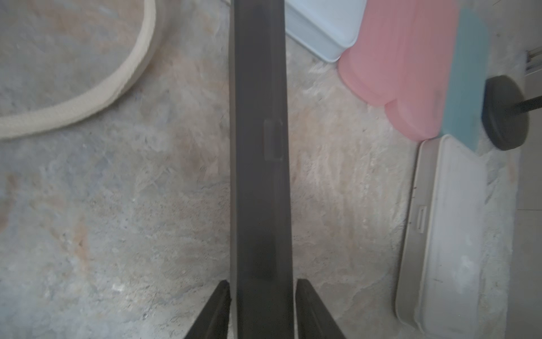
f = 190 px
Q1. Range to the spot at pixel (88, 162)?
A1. 124 mm

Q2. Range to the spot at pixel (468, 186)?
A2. 224 mm

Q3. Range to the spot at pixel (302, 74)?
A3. 189 mm

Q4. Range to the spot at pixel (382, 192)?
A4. 211 mm

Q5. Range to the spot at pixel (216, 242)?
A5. 147 mm

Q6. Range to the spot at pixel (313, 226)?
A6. 177 mm

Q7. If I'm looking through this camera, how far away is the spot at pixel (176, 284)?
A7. 135 mm

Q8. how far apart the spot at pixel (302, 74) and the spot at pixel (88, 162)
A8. 188 mm

